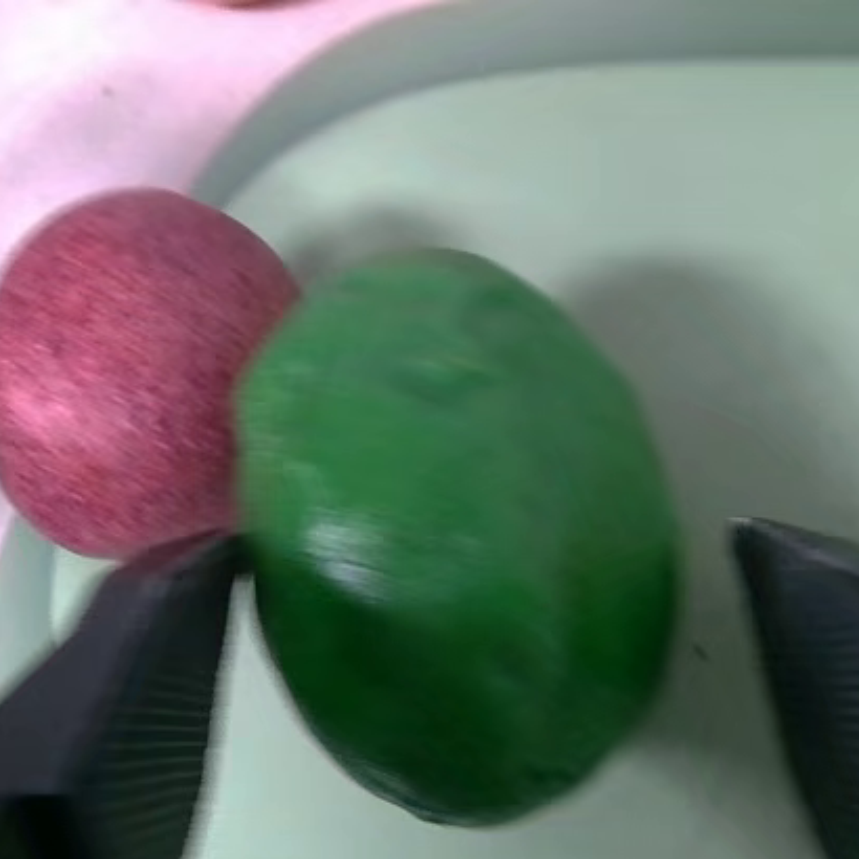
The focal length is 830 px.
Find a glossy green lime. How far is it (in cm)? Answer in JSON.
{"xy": [455, 512], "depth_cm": 7.8}
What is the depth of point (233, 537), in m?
0.094
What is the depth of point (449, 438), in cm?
8.1
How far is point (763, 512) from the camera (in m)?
0.113
